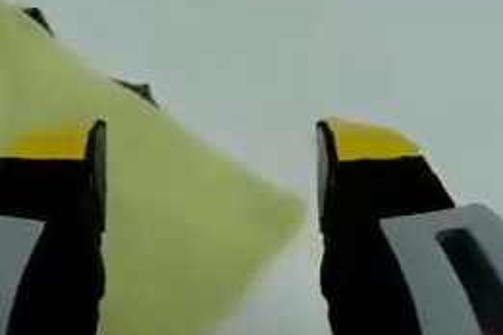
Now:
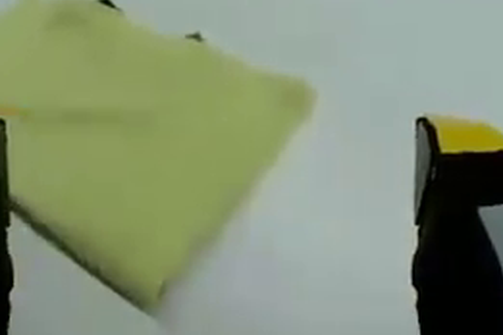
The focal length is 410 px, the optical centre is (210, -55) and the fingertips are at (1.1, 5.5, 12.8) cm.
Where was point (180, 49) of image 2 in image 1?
[121, 103]
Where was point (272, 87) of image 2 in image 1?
[245, 193]
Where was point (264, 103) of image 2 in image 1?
[234, 214]
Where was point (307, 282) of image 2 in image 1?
out of view
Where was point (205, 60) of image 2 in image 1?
[156, 132]
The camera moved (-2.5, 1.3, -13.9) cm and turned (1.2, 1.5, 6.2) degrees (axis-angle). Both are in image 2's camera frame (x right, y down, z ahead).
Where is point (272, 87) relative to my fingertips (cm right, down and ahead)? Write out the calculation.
Same point in image 1: (245, 193)
Lens distortion: too large to triangulate
Depth ≈ 31.3 cm
Right of the camera ≈ 5.0 cm
Down from the camera ≈ 11.5 cm
From the fingertips = (right, down, depth) - fingertips = (5.0, 11.5, 31.3) - (1.1, 5.5, 12.8) = (3.9, 6.0, 18.5) cm
If I closed now, would that point be between the fingertips? no
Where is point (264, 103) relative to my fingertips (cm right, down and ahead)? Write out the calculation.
Same point in image 1: (234, 214)
Lens distortion: too large to triangulate
Depth ≈ 29.8 cm
Right of the camera ≈ 4.2 cm
Down from the camera ≈ 12.2 cm
From the fingertips = (right, down, depth) - fingertips = (4.2, 12.2, 29.8) - (1.1, 5.5, 12.8) = (3.1, 6.7, 17.0) cm
If I closed now, would that point be between the fingertips? no
